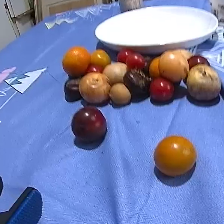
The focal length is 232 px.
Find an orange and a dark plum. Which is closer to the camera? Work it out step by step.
Orange: at (174, 155), depth ~ 20.4 cm
Dark plum: at (89, 123), depth ~ 25.6 cm
Depths: 20.4 < 25.6
Closer to the camera: orange
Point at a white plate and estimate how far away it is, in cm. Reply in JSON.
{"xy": [157, 29], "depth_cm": 48.5}
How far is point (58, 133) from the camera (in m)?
0.286
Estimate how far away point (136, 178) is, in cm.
22.1
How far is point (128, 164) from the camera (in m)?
0.233
